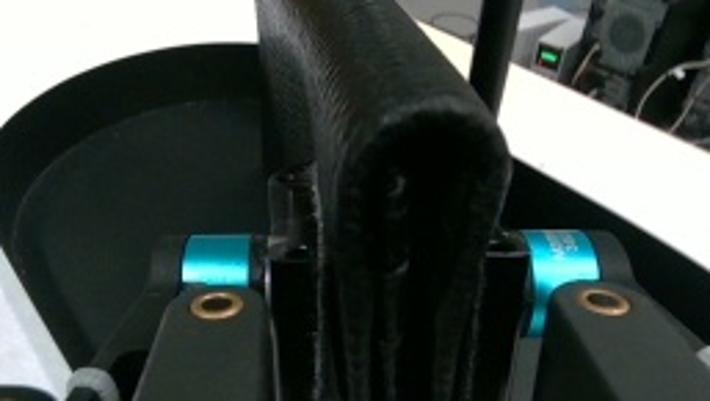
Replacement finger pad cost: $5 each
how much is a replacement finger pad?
$5 each
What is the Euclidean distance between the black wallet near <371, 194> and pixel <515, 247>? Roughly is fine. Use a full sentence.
The distance separating the black wallet near <371, 194> and pixel <515, 247> is roughly 31 millimetres.
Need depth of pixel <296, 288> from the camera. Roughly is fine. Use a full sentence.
In camera coordinates, pixel <296, 288> has a depth of 83 millimetres.
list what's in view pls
A folded black leathery item, gripper jaws with teal metal parts, a black tray, a white surface, and some electronics with cables.
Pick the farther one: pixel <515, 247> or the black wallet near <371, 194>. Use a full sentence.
Of pixel <515, 247> and the black wallet near <371, 194>, the more remote from the camera is pixel <515, 247>.
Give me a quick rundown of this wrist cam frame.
The gripper is holding a folded black leather-like item, possibly a wallet, upright between its two jaws. Behind it is a dark tray with a rounded end on a white surface. Some electronics and cables are visible in the background at the upper right.
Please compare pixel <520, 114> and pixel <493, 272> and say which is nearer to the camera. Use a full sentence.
Between pixel <520, 114> and pixel <493, 272>, the one that comes first in depth is pixel <493, 272>.
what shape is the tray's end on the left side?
Rounded, curved
